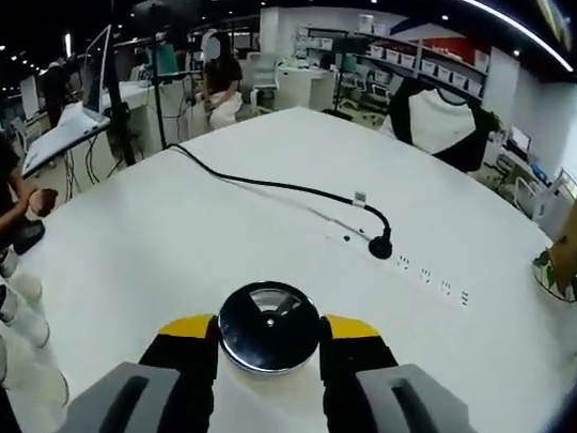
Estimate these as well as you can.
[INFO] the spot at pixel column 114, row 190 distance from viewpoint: 0.36 metres
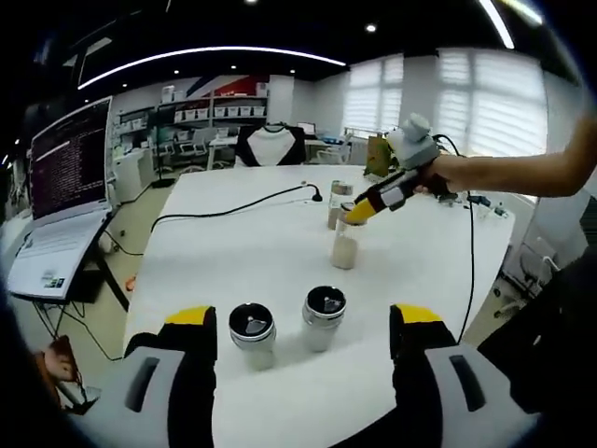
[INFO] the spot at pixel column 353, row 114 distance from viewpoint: 3.59 metres
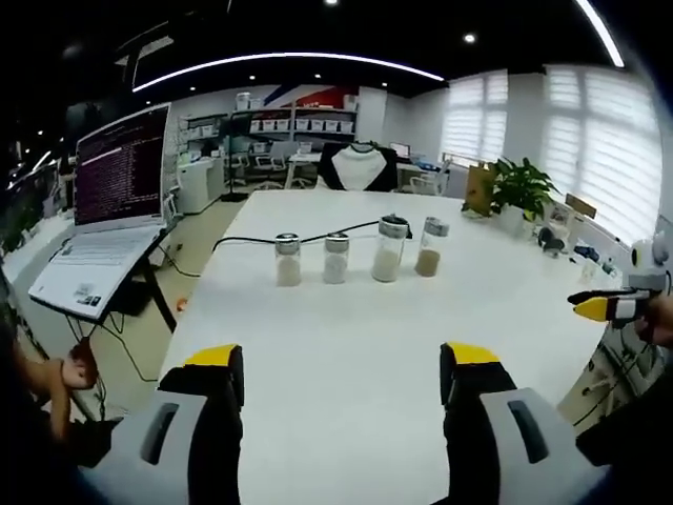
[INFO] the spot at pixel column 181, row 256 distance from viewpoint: 1.73 metres
